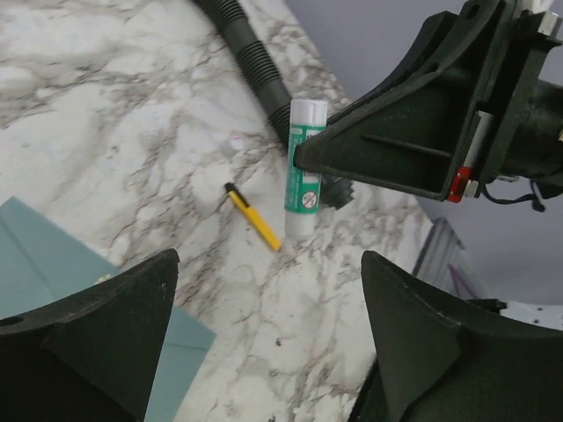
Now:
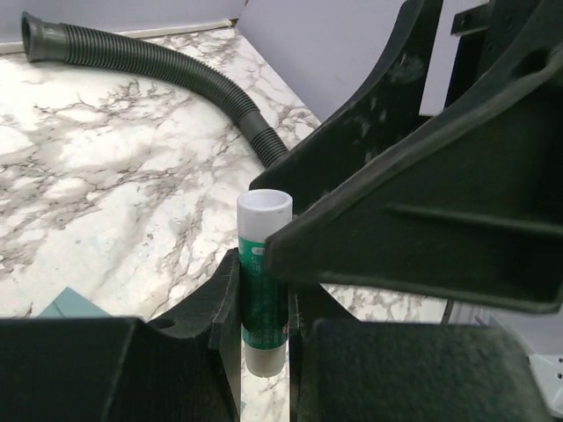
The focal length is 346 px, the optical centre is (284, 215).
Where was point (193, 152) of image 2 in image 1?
[170, 58]
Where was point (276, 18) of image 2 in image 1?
out of view
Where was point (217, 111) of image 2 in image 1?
[199, 13]
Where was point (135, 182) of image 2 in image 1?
[98, 84]
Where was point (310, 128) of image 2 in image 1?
[303, 51]
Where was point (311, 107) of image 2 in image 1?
[305, 28]
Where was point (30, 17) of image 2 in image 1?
out of view
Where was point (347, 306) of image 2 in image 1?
[326, 244]
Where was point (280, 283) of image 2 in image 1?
moved
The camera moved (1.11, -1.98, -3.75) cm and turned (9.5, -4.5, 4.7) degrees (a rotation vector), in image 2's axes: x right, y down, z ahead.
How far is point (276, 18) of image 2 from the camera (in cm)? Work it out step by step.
Same point in image 1: out of view, so can't triangulate
Depth by eye ≈ 72.4 cm
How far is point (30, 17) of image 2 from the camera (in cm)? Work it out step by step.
Same point in image 1: out of view, so can't triangulate
Depth by eye ≈ 41.0 cm
